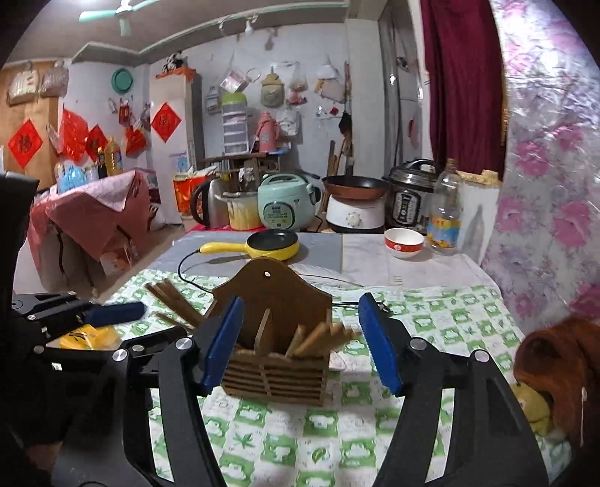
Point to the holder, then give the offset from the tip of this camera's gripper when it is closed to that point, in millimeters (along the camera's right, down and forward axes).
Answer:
[277,337], offset (-29, 84, 136)

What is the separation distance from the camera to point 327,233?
2.635 ft

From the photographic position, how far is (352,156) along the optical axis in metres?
2.102

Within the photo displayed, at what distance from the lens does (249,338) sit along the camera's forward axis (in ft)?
0.876

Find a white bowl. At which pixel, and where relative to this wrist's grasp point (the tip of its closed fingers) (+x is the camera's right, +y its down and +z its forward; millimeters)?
(403,242), offset (289, -30, 479)

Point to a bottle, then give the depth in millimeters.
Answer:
(444,209), 596 millimeters

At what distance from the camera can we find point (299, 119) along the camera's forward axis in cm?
209.4

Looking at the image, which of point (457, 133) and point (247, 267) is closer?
point (247, 267)

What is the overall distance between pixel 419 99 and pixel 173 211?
2.570 m

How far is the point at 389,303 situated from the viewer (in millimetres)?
436

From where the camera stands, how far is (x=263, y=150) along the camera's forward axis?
1.923 meters

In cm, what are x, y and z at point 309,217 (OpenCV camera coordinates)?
(3.2, -8.1, 85.4)

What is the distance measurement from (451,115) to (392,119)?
125.2 centimetres

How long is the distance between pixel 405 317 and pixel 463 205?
2.035 ft

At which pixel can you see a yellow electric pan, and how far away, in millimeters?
(269,245), 634 millimeters

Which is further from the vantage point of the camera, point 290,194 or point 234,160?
point 234,160

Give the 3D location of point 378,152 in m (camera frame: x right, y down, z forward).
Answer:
(0.740, -0.828, 1.997)

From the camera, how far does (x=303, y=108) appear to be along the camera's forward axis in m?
2.051

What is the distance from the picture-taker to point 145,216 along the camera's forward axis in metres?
1.694

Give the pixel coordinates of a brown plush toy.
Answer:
(558,371)

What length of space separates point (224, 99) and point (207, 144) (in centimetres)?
66.6

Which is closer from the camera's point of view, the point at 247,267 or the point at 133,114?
the point at 247,267
